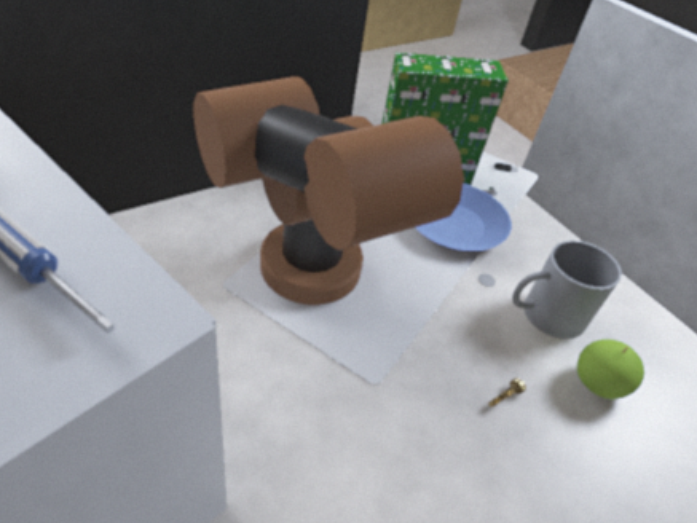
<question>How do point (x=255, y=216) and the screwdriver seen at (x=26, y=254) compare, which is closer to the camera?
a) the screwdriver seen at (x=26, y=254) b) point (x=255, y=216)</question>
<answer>a) the screwdriver seen at (x=26, y=254)</answer>
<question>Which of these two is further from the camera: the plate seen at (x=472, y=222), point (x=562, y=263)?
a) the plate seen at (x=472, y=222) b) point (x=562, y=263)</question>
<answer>a) the plate seen at (x=472, y=222)</answer>
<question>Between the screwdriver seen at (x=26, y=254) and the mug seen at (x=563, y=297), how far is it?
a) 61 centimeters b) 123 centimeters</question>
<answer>a) 61 centimeters</answer>
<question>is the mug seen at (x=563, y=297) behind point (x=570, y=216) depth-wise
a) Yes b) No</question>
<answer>b) No</answer>
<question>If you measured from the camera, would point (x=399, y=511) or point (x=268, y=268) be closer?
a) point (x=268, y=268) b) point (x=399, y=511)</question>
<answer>b) point (x=399, y=511)</answer>
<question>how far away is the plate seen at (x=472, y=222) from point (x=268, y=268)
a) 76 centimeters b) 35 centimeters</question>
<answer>b) 35 centimeters</answer>
